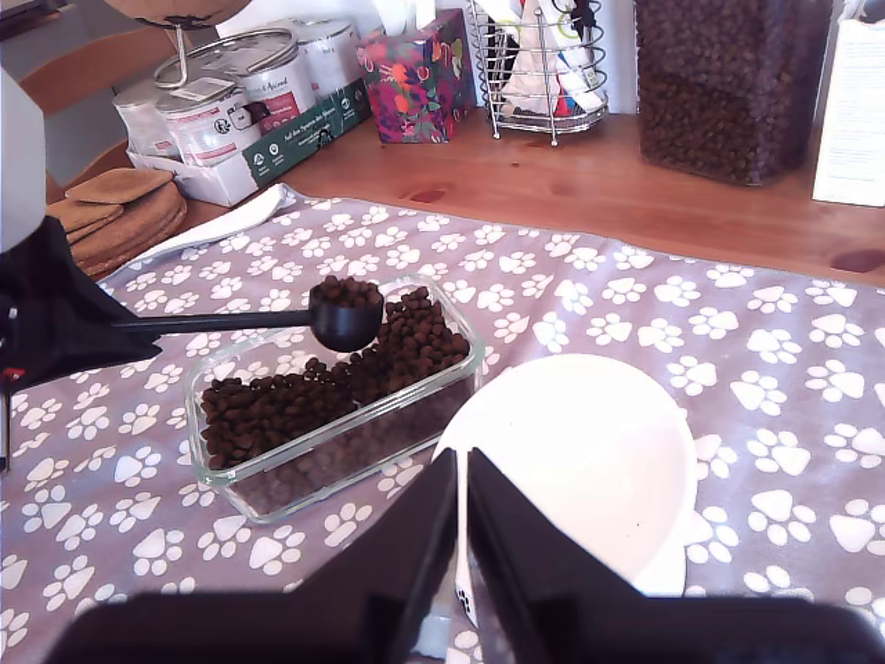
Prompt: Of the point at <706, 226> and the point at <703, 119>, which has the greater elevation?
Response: The point at <703, 119>

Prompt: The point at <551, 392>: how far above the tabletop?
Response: Roughly 71 mm

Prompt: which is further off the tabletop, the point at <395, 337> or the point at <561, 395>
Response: The point at <561, 395>

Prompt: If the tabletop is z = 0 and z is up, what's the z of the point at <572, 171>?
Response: Roughly 0 mm

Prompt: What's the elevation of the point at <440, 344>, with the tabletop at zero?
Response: Roughly 47 mm

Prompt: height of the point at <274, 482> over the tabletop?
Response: Roughly 39 mm

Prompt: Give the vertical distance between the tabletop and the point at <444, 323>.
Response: Roughly 47 mm

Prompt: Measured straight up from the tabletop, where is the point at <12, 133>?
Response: Roughly 258 mm

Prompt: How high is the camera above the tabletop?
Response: Roughly 312 mm

